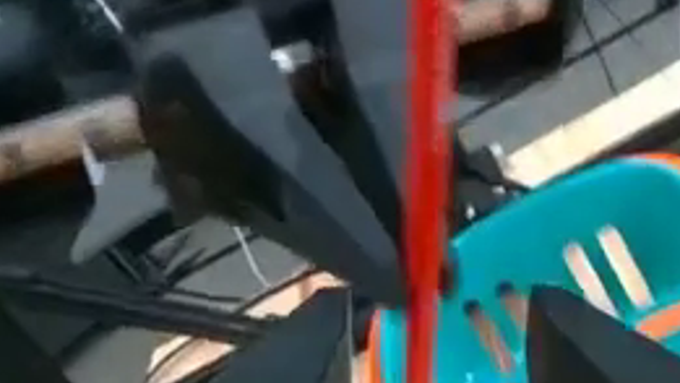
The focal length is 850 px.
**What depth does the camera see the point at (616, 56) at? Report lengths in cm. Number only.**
289.5

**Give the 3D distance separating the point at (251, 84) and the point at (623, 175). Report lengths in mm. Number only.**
402

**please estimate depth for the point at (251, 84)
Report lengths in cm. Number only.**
19.9

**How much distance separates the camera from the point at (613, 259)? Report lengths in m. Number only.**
0.599

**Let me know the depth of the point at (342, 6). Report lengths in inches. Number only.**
8.1

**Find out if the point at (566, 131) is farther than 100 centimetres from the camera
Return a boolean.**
false

